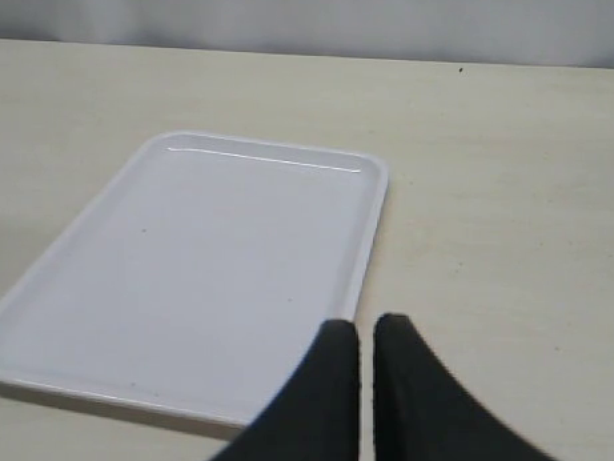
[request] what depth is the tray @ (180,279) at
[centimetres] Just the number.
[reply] 41.2
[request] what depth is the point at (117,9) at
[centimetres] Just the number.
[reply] 69.8
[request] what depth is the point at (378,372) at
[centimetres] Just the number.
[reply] 10.1
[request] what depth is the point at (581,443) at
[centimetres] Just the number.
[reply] 31.4
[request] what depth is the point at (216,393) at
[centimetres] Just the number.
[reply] 34.4
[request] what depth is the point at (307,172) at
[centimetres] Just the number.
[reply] 50.9
